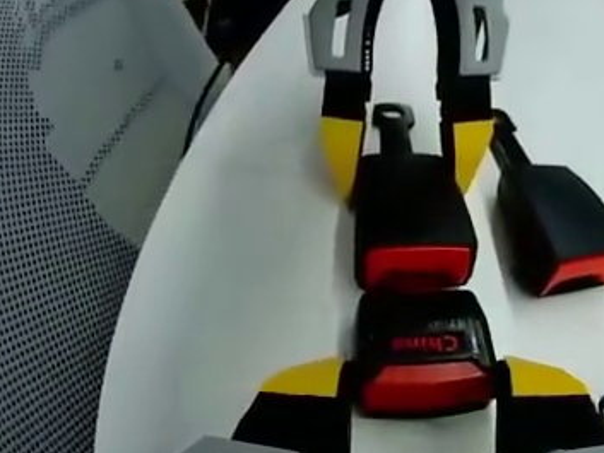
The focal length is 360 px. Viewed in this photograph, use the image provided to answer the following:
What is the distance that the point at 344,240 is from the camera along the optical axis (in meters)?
0.19

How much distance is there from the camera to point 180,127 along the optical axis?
1.022 ft

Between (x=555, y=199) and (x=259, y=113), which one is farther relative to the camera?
(x=259, y=113)

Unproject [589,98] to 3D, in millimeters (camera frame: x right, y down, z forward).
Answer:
(278, -126, 259)

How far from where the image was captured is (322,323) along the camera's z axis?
6.49 inches

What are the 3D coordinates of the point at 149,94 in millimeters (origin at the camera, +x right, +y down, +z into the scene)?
(-142, -107, 288)

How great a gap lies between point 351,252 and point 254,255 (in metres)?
0.05

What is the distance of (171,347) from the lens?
0.543 feet

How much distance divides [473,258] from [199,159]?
0.19 meters

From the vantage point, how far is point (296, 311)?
170mm

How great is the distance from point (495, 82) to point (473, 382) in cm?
28.7

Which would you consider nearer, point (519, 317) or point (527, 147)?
point (519, 317)

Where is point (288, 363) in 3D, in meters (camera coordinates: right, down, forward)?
(-0.009, 0.060, 0.155)

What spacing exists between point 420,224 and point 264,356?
0.302 ft

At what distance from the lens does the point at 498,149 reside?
21.5 cm

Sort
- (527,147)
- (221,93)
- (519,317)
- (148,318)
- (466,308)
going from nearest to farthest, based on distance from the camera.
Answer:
(466,308), (519,317), (148,318), (527,147), (221,93)

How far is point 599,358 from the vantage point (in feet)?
0.40

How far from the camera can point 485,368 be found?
10.5 centimetres

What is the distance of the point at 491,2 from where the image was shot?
0.14m

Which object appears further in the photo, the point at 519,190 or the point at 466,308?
the point at 519,190

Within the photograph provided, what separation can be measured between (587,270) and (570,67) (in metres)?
0.32

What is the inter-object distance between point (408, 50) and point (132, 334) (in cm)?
35.3

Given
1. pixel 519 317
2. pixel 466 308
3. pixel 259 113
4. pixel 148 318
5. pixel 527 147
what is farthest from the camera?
pixel 259 113
